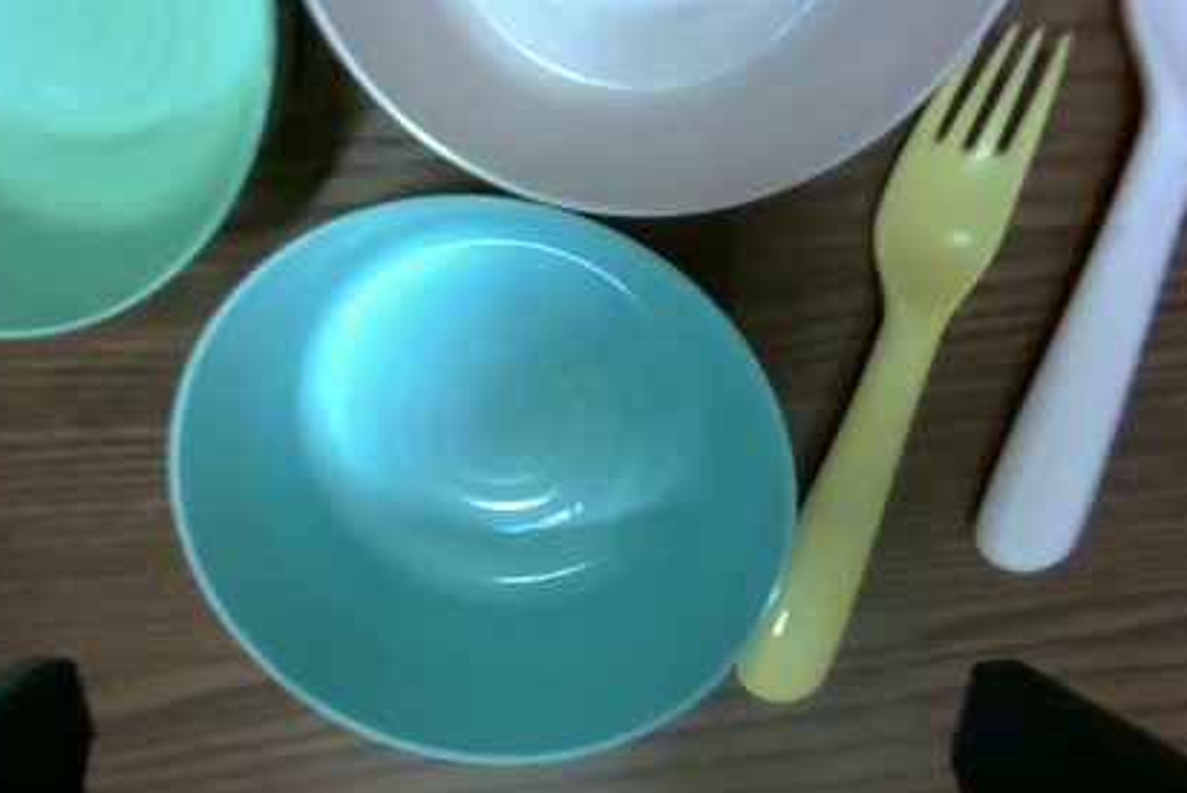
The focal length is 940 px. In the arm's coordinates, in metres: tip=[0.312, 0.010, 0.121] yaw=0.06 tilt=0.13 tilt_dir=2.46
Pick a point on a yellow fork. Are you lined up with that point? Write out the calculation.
Yellow fork: pixel (955, 185)
Where the gripper would land: (562, 340)
Error right in the image ≈ 0.078 m
Error up in the image ≈ 0.036 m
Image right, in the arm's axes = (cos(yaw), sin(yaw)) = (cos(0.06), sin(0.06)) = (0.998, 0.060)
Image up, in the arm's axes = (-sin(yaw), cos(yaw)) = (-0.060, 0.998)
Move = error right × image right + error up × image up = 0.078 × (0.998, 0.060) + 0.036 × (-0.060, 0.998) = (0.076, 0.041) m
New position = tip + move = (0.312, 0.010) + (0.076, 0.041) = (0.388, 0.051) m
Length of the move = √(0.076² + 0.041²) = 0.086 m
Lined up (within 0.02 m)? 0.086 ≥ 0.02, so no
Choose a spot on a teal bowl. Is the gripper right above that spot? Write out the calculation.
Teal bowl: pixel (488, 491)
Where the gripper would land: (562, 340)
Error right in the image ≈ -0.017 m
Error up in the image ≈ -0.040 m
Image right, in the arm's axes = (cos(yaw), sin(yaw)) = (cos(0.06), sin(0.06)) = (0.998, 0.060)
Image up, in the arm's axes = (-sin(yaw), cos(yaw)) = (-0.060, 0.998)
Move = error right × image right + error up × image up = -0.017 × (0.998, 0.060) + (-0.040) × (-0.060, 0.998) = (-0.015, -0.041) m
New position = tip + move = (0.312, 0.010) + (-0.015, -0.041) = (0.297, -0.031) m
Length of the move = √((-0.015)² + (-0.041)²) = 0.044 m
Lined up (within 0.02 m)? 0.044 ≥ 0.02, so no
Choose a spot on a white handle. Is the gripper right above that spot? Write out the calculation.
White handle: pixel (1044, 485)
Where the gripper would land: (562, 340)
Error right in the image ≈ 0.106 m
Error up in the image ≈ -0.028 m
Image right, in the arm's axes = (cos(yaw), sin(yaw)) = (cos(0.06), sin(0.06)) = (0.998, 0.060)
Image up, in the arm's axes = (-sin(yaw), cos(yaw)) = (-0.060, 0.998)
Move = error right × image right + error up × image up = 0.106 × (0.998, 0.060) + (-0.028) × (-0.060, 0.998) = (0.107, -0.022) m
New position = tip + move = (0.312, 0.010) + (0.107, -0.022) = (0.419, -0.012) m
Length of the move = √(0.107² + (-0.022)²) = 0.109 m
Lined up (within 0.02 m)? 0.109 ≥ 0.02, so no
